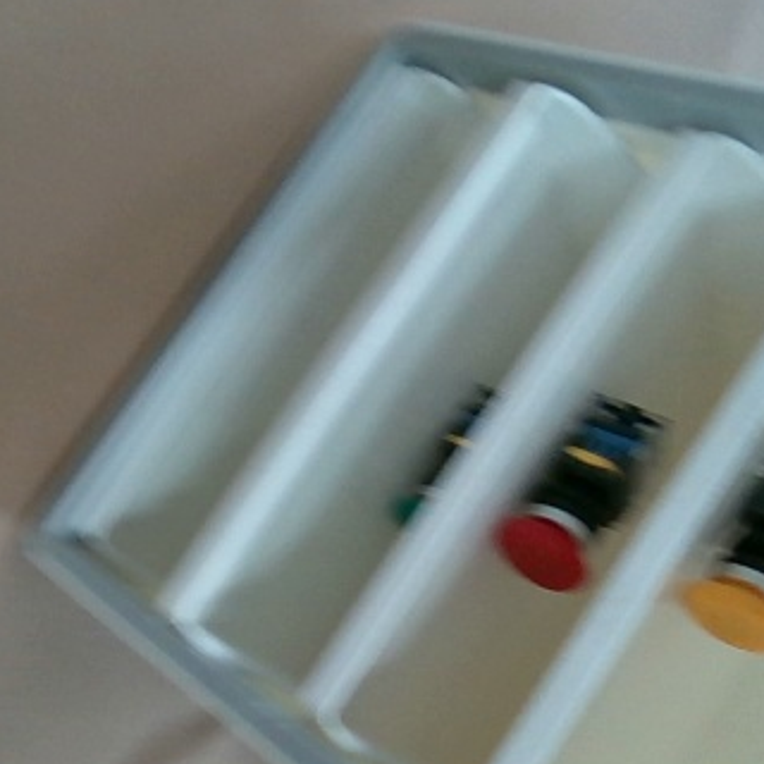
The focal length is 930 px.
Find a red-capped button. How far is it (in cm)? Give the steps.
Location: (564, 509)
Opposite edges: (526, 577), (627, 404)
Apparent size = √((627 - 526)² + (577 - 404)²) = 200 px
Physical size ≈ 7.7 cm
Distance = focal length · physical size / apparent size = 930 · 7.7 / 200 = 35.8 cm
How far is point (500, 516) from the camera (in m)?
0.34
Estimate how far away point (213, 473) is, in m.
0.41
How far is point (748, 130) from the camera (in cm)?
32.1
